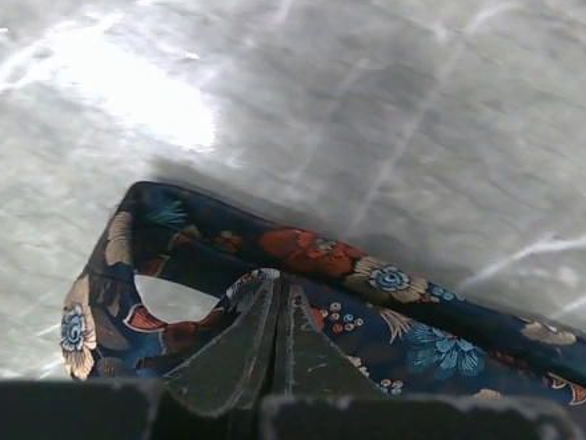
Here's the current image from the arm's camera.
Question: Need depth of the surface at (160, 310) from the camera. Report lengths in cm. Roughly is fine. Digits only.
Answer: 17

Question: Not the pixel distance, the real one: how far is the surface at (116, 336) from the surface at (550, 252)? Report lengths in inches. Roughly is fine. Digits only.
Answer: 5

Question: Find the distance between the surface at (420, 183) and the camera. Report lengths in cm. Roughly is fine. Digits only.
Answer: 16

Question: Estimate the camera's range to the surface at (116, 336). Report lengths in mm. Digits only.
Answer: 129

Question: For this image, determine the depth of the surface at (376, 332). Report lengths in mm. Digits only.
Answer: 157

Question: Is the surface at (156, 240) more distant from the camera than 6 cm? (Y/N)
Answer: Y

